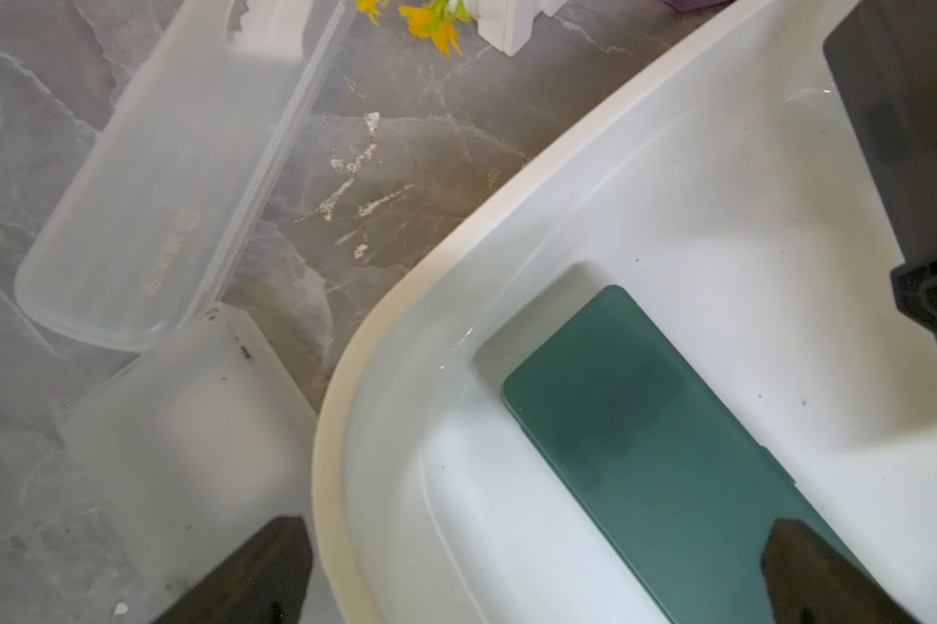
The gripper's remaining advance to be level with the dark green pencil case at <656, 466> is 77 mm.
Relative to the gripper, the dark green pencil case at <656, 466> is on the right.
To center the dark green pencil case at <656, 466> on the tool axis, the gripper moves 51 mm right and 64 mm down.
